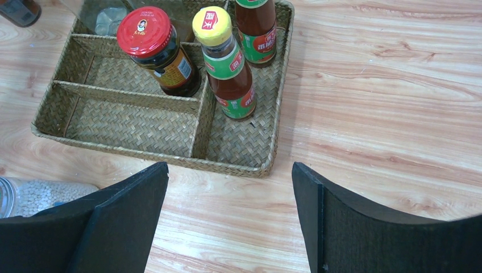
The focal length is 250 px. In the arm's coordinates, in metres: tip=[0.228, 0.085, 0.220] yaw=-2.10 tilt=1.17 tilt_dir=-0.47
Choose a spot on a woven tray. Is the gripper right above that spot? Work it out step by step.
Woven tray: at (106, 112)
Spot straight below the gripper: (253, 192)
Offset right in the picture ≈ -0.249 m
Offset up in the picture ≈ 0.133 m
Picture right, in the arm's axes = (cos(yaw), sin(yaw)) = (cos(-2.10), sin(-2.10)) = (-0.505, -0.863)
Picture up, in the arm's axes = (-sin(yaw), cos(yaw)) = (0.863, -0.505)
Move = offset right × picture right + offset up × picture up = -0.249 × (-0.505, -0.863) + 0.133 × (0.863, -0.505) = (0.241, 0.148) m
Goal = tip + move = (0.228, 0.085) + (0.241, 0.148) = (0.469, 0.233) m
Distance to move = √(0.241² + 0.148²) = 0.283 m
Lined up (within 0.02 m)? 0.283 ≥ 0.02, so no
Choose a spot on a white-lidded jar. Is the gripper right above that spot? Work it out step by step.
White-lidded jar: at (29, 196)
Spot straight below the gripper: (253, 192)
Offset right in the picture ≈ -0.239 m
Offset up in the picture ≈ -0.012 m
Picture right, in the arm's axes = (cos(yaw), sin(yaw)) = (cos(-2.10), sin(-2.10)) = (-0.505, -0.863)
Picture up, in the arm's axes = (-sin(yaw), cos(yaw)) = (0.863, -0.505)
Move = offset right × picture right + offset up × picture up = -0.239 × (-0.505, -0.863) + (-0.012) × (0.863, -0.505) = (0.110, 0.212) m
Goal = tip + move = (0.228, 0.085) + (0.110, 0.212) = (0.338, 0.297) m
Distance to move = √(0.110² + 0.212²) = 0.239 m
Lined up (within 0.02 m)? 0.239 ≥ 0.02, so no
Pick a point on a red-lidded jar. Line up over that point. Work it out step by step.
Red-lidded jar: at (148, 38)
Spot straight below the gripper: (253, 192)
Offset right in the picture ≈ -0.105 m
Offset up in the picture ≈ 0.158 m
Picture right, in the arm's axes = (cos(yaw), sin(yaw)) = (cos(-2.10), sin(-2.10)) = (-0.505, -0.863)
Picture up, in the arm's axes = (-sin(yaw), cos(yaw)) = (0.863, -0.505)
Move = offset right × picture right + offset up × picture up = -0.105 × (-0.505, -0.863) + 0.158 × (0.863, -0.505) = (0.189, 0.011) m
Goal = tip + move = (0.228, 0.085) + (0.189, 0.011) = (0.417, 0.096) m
Distance to move = √(0.189² + 0.011²) = 0.189 m
Lined up before the move (within 0.02 m)? 0.189 ≥ 0.02, so no
